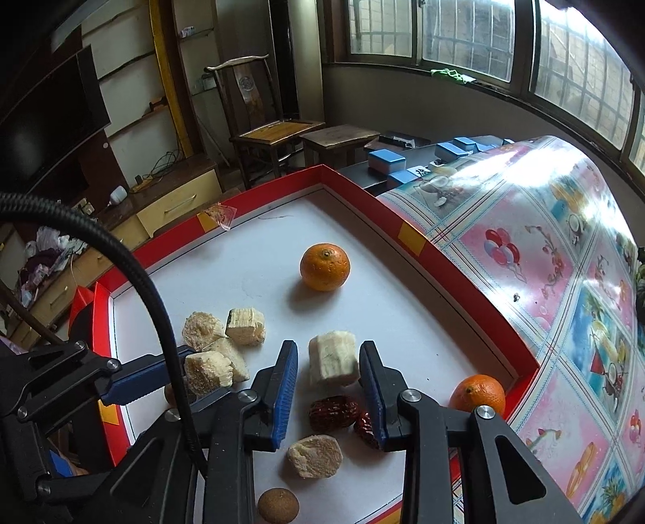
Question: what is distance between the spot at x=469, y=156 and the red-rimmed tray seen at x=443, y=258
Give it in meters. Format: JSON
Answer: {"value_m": 0.209}

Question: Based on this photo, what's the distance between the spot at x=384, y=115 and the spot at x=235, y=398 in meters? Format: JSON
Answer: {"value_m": 1.675}

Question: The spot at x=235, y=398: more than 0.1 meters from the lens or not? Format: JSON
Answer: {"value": false}

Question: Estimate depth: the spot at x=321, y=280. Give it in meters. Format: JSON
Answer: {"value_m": 0.162}

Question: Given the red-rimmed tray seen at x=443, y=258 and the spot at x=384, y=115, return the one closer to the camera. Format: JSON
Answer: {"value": "red-rimmed tray seen at x=443, y=258"}

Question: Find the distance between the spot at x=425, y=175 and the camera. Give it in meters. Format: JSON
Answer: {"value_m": 0.250}

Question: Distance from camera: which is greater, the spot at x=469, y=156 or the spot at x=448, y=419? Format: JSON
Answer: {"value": "spot at x=469, y=156"}

